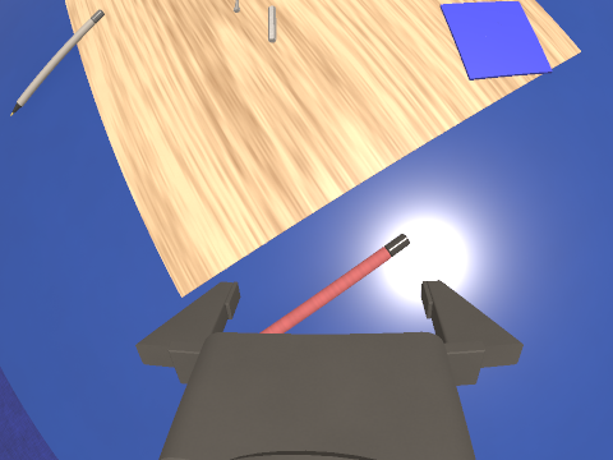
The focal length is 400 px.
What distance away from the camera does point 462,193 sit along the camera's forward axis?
0.783ft

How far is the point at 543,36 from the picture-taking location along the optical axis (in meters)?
0.252

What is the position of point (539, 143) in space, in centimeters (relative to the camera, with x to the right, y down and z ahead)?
(15.8, -6.0, 23.9)

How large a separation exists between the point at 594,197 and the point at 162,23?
0.357m

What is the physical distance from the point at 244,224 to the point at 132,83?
5.91 inches

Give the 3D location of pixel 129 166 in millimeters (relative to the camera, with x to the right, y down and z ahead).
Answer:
(-127, -44, 267)

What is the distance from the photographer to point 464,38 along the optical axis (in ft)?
0.836

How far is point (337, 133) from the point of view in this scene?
25.4cm

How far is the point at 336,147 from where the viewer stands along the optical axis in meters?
0.252

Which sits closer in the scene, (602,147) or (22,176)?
(602,147)

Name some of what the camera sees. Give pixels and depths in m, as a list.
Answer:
- tile [494,40]: 0.252 m
- pen [339,285]: 0.229 m

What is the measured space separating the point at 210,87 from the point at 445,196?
0.178 meters

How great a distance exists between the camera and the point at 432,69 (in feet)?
0.838

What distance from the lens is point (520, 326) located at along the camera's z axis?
0.721ft

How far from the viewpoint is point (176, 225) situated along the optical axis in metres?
0.255

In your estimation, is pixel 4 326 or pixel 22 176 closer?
pixel 4 326

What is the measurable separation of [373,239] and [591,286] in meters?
0.153

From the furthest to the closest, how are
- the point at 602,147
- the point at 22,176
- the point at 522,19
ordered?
the point at 22,176, the point at 522,19, the point at 602,147
